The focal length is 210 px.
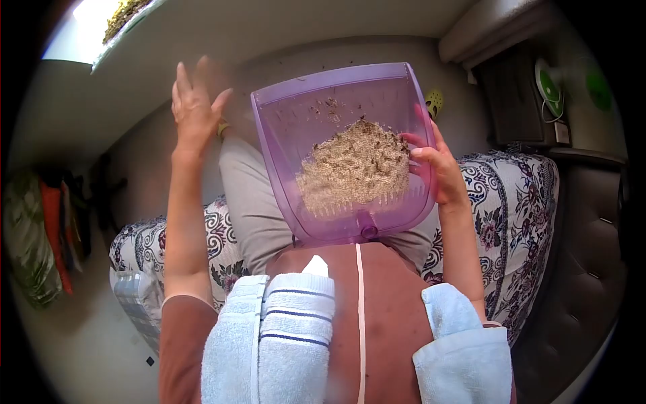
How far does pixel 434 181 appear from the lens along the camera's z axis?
0.26m

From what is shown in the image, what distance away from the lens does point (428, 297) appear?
0.599 ft

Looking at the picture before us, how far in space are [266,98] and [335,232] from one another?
24.1 cm

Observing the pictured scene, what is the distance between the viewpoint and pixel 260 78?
0.79m

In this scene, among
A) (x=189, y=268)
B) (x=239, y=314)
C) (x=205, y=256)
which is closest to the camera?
(x=239, y=314)

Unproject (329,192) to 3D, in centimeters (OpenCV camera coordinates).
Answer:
(2.0, -3.6, 34.5)

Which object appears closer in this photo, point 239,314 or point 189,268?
point 239,314

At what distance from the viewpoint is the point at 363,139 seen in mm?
313

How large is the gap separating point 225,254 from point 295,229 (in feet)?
1.10

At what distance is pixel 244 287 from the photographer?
0.21 meters

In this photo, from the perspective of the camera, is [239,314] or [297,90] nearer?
[239,314]

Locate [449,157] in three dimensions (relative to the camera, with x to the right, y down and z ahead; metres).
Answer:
(0.183, -0.078, 0.240)

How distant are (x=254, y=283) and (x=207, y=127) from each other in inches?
8.10

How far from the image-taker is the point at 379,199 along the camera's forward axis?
0.34 m

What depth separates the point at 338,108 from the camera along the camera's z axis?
0.947 feet

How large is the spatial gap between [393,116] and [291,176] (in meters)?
0.20

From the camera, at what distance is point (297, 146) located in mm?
323

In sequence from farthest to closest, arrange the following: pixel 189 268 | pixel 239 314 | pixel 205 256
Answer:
1. pixel 205 256
2. pixel 189 268
3. pixel 239 314

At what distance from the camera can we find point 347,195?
13.43 inches

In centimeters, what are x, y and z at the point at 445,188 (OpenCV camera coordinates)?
(17.8, -3.4, 24.9)

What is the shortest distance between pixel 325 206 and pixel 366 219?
0.233 ft

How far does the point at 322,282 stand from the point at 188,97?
288mm
